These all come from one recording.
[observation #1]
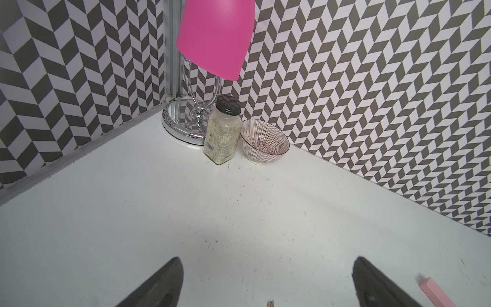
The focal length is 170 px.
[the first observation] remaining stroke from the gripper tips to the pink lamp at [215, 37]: 6.5 inches
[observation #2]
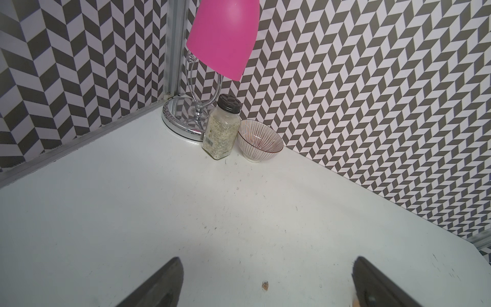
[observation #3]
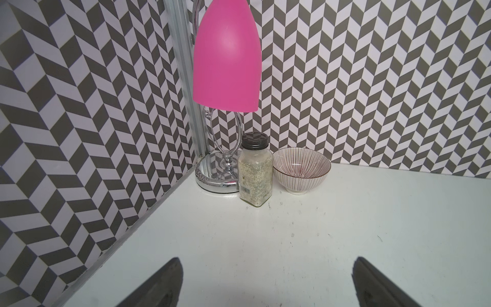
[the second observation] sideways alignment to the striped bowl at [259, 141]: Left 0.4 inches
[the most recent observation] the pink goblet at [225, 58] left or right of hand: Left
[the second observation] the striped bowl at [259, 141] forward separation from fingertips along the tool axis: 14.3 inches
